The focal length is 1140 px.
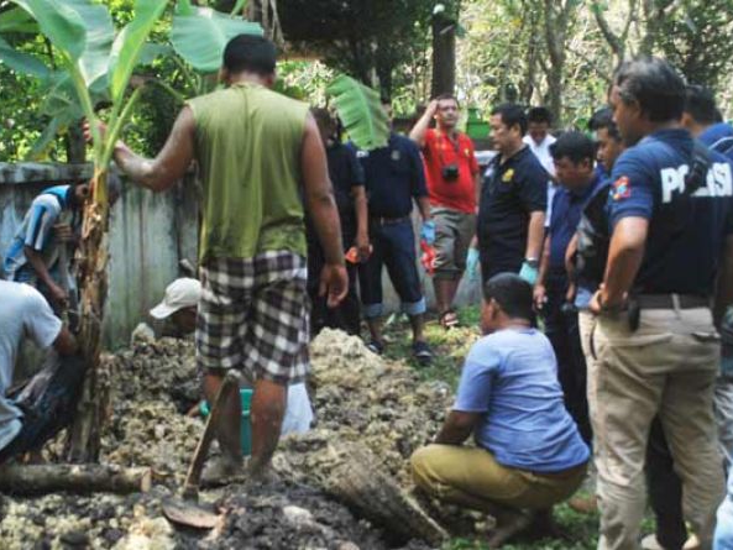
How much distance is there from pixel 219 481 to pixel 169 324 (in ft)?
10.5

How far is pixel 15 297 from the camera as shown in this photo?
461cm

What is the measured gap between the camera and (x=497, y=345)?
5.14 meters

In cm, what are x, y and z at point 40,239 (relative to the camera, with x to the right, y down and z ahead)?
(-190, -21, 660)

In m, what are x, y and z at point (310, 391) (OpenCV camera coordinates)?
(-0.36, 0.75, 7.30)

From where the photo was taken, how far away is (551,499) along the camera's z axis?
5151mm

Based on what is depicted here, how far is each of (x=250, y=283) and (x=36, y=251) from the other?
2.26m

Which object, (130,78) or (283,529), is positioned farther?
(130,78)

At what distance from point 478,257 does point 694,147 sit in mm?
3590

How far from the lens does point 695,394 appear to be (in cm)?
454

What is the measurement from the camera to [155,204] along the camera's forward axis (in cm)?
922

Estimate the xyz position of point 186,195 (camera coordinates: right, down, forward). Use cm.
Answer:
(-153, -67, 962)

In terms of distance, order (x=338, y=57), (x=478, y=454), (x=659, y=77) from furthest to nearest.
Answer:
(x=338, y=57), (x=478, y=454), (x=659, y=77)

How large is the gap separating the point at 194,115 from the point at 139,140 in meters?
6.37

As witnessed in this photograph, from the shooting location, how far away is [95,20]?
539 centimetres

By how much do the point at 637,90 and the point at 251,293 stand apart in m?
1.81

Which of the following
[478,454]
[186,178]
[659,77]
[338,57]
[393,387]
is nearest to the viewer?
[659,77]

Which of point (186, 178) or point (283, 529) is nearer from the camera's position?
point (283, 529)

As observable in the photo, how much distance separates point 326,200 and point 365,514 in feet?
4.45

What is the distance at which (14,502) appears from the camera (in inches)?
176

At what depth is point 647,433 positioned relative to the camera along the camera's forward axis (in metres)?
4.55

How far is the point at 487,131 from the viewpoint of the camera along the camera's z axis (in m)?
16.0

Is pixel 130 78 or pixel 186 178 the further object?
pixel 186 178
